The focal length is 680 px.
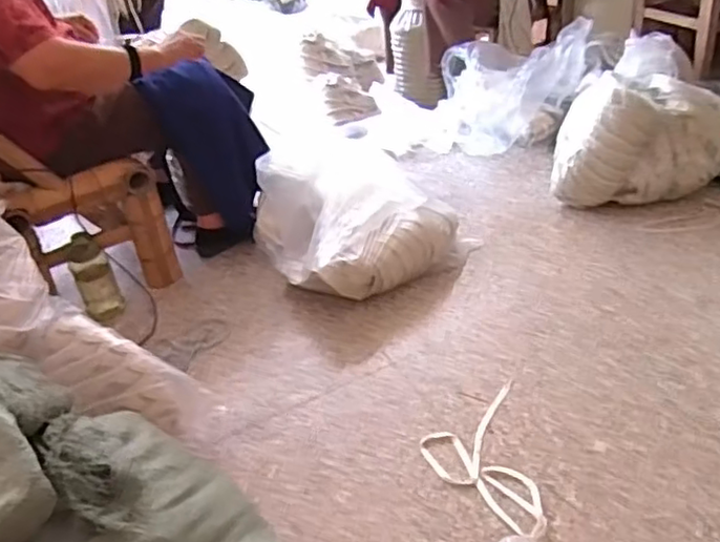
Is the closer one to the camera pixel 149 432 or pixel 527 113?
pixel 149 432

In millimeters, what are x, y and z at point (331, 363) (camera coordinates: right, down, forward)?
(-58, 185, 1354)

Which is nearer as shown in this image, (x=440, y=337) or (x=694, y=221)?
(x=440, y=337)

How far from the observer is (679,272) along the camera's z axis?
4.697ft

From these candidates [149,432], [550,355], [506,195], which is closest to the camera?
[149,432]

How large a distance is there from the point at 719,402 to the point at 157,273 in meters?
1.18

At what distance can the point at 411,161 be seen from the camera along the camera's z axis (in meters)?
2.05

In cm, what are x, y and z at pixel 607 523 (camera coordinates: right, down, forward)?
(36.3, 37.1, 100.7)

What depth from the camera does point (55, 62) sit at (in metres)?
1.25

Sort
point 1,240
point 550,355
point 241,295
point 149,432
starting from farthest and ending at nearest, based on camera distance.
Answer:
point 241,295
point 550,355
point 1,240
point 149,432

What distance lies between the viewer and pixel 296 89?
7.176ft

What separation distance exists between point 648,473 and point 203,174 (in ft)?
3.84

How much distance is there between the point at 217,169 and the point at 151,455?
96.2 cm

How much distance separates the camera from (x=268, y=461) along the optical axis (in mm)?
1163

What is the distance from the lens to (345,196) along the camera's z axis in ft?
5.09

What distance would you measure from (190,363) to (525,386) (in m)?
0.66

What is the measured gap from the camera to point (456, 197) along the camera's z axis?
185.4 centimetres

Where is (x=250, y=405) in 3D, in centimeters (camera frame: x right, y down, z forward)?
(-20.5, 25.2, 127.1)

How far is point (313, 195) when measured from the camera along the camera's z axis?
5.102 ft

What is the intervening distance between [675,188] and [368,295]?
2.595ft

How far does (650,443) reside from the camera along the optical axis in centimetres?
111.5

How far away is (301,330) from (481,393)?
16.08 inches
